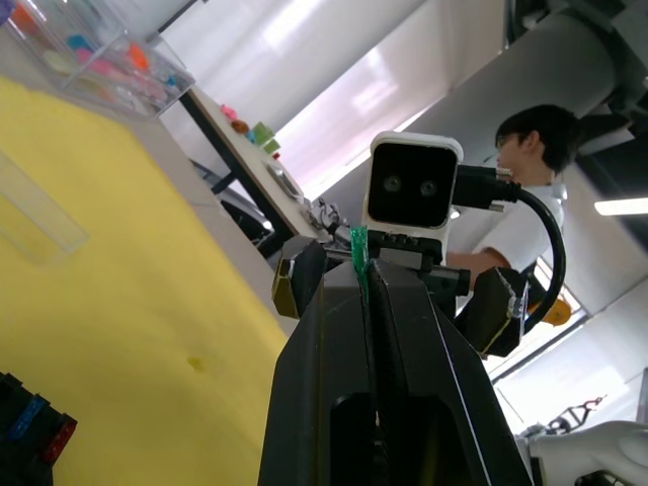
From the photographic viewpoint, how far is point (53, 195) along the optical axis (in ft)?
1.043

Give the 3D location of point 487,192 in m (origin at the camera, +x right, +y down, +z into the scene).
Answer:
(0.087, -0.026, 0.212)

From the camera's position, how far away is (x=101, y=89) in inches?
22.84

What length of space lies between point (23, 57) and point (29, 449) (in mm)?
520

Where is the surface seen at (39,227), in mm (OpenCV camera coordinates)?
(-205, -11, 282)

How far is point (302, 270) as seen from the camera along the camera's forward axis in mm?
163

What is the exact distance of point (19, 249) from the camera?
0.843 ft

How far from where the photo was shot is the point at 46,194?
30.8 cm

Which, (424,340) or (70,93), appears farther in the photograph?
(70,93)

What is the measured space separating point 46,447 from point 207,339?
0.222m

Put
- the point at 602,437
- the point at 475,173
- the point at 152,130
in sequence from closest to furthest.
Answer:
the point at 475,173 < the point at 602,437 < the point at 152,130

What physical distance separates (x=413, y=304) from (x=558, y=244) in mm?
179

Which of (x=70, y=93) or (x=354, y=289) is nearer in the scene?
(x=354, y=289)

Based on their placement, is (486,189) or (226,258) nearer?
(486,189)

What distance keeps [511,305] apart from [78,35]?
0.610 m

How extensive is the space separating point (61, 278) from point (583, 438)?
16.17 inches

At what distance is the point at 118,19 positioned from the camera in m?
0.511

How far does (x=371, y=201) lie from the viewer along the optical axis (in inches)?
8.63

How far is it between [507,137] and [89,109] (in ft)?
3.476

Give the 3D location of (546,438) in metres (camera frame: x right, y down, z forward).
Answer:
(0.188, 0.167, 0.334)

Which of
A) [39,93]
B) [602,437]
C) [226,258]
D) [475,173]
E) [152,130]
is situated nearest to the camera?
[475,173]

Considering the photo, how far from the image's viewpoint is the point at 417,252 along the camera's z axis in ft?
0.664

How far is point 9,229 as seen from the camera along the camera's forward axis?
0.854 feet
